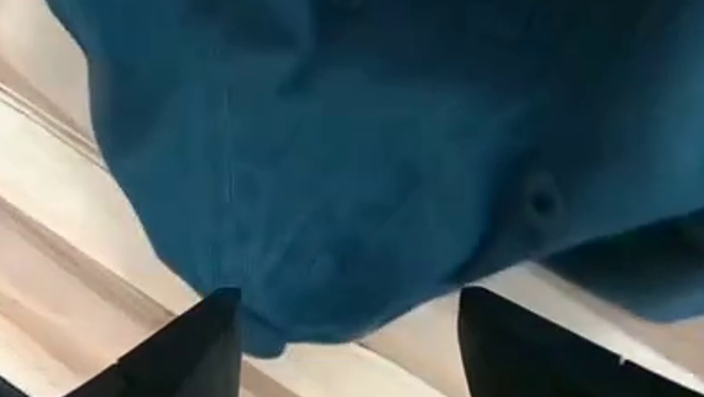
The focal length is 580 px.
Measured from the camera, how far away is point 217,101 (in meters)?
0.14

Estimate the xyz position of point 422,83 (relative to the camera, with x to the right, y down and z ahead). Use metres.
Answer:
(0.014, -0.024, 0.124)

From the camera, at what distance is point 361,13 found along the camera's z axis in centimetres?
12.1

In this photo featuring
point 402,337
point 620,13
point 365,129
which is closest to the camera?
point 620,13

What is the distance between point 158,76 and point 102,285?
11.6 centimetres

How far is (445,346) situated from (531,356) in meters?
0.11

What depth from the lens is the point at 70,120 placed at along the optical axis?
0.19 meters

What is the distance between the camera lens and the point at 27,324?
0.24m

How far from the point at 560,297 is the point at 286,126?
3.57 inches

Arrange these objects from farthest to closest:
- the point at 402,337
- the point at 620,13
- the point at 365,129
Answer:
the point at 402,337, the point at 365,129, the point at 620,13

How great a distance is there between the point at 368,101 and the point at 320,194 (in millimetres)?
25

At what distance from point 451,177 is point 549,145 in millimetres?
21

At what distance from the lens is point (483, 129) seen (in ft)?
0.41

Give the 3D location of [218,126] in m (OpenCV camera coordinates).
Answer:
(-0.032, -0.017, 0.137)

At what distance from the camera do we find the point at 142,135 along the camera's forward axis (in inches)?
5.58

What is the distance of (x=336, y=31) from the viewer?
0.12 m

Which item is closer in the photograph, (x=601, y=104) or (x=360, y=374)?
(x=601, y=104)

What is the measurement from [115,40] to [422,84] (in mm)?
72

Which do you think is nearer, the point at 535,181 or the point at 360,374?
the point at 535,181

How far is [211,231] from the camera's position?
14.9 cm

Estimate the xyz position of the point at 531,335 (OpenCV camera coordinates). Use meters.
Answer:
(0.025, 0.020, 0.085)

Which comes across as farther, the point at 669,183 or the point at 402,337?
the point at 402,337

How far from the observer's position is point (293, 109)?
0.13 meters
